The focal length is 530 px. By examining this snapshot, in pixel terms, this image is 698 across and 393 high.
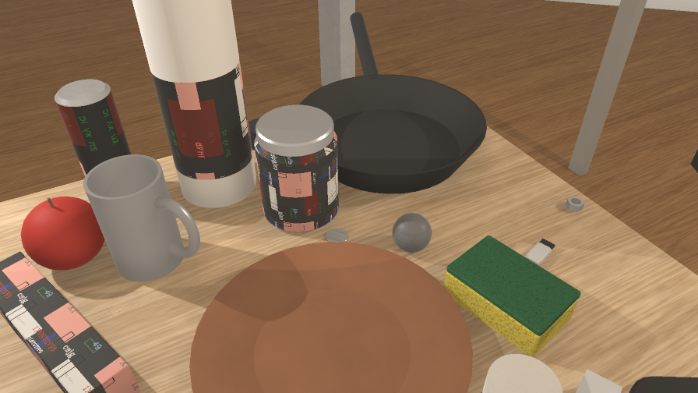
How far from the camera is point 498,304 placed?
0.45 meters

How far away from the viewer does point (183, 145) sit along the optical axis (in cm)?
55.0

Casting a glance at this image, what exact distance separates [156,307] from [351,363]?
0.625 feet

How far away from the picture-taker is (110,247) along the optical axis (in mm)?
496

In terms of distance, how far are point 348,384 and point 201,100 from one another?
0.30m

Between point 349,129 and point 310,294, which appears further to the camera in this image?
point 349,129

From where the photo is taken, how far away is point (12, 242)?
0.56 meters

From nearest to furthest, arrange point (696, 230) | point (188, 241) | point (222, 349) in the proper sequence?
point (222, 349) < point (188, 241) < point (696, 230)

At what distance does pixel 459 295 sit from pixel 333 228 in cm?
15.5

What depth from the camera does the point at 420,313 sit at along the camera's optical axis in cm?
47.1

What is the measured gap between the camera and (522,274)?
0.47 m

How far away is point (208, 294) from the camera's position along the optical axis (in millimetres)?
502

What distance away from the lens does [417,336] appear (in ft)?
1.50

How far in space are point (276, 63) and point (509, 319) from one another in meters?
2.59

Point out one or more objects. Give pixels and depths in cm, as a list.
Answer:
- jar [297,167]: 50.7 cm
- pan [397,126]: 72.4 cm
- plug [540,252]: 53.3 cm
- ball [412,232]: 51.7 cm

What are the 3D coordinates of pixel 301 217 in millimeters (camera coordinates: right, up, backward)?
(-49, -22, -547)

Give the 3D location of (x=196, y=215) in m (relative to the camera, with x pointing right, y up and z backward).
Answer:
(-0.169, -0.021, -0.590)

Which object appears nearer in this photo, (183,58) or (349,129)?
(183,58)
